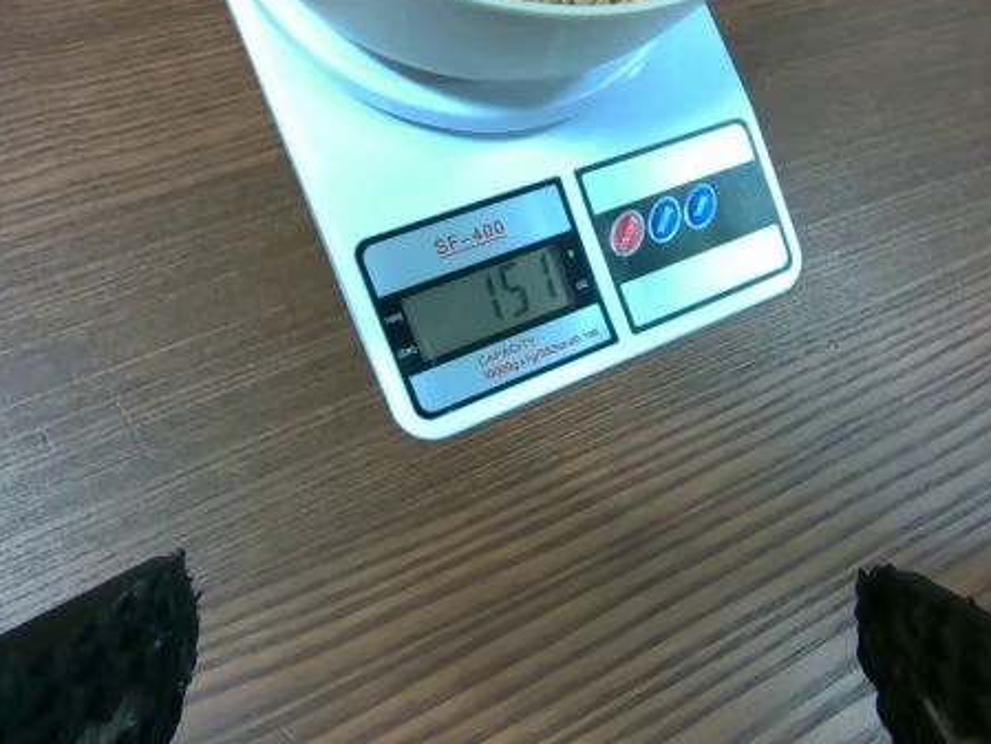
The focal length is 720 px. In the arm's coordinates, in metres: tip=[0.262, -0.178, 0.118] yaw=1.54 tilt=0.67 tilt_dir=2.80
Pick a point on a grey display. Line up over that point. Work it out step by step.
Grey display: at (491, 296)
Spot straight below the gripper: (441, 532)
Error right in the picture ≈ 0.011 m
Error up in the picture ≈ 0.070 m
Picture right, in the arm's axes = (cos(yaw), sin(yaw)) = (cos(1.54), sin(1.54)) = (0.031, 1.000)
Picture up, in the arm's axes = (-sin(yaw), cos(yaw)) = (-1.000, 0.031)
Move = error right × picture right + error up × picture up = 0.011 × (0.031, 1.000) + 0.070 × (-1.000, 0.031) = (-0.070, 0.013) m
New position = tip + move = (0.262, -0.178) + (-0.070, 0.013) = (0.192, -0.165) m
Length of the move = √((-0.070)² + 0.013²) = 0.071 m
Already lined up (within 0.02 m)? 0.071 ≥ 0.02, so no
